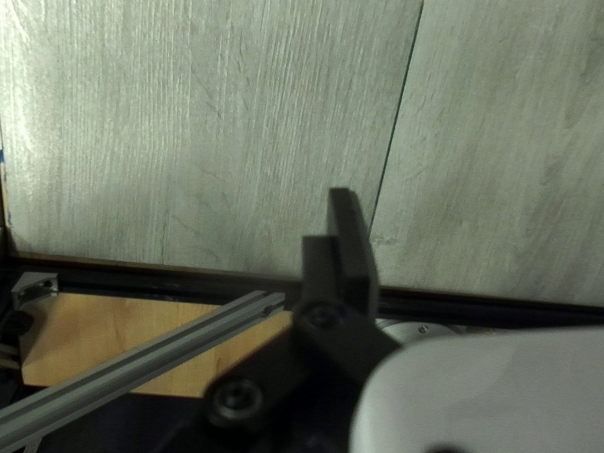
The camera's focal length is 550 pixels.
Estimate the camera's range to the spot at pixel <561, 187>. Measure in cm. 47.4
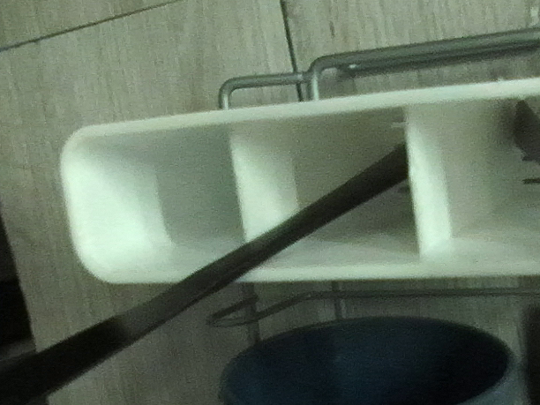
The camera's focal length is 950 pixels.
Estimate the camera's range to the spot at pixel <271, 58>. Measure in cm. 35.5
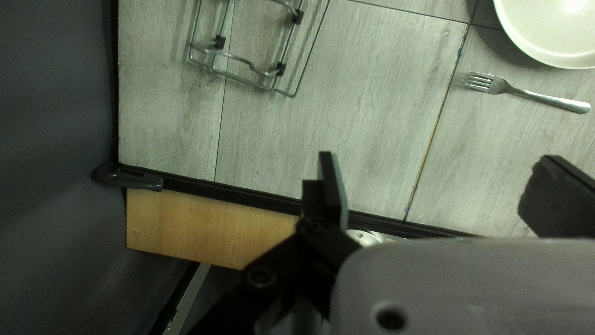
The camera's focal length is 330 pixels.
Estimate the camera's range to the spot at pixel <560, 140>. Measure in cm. 47.2
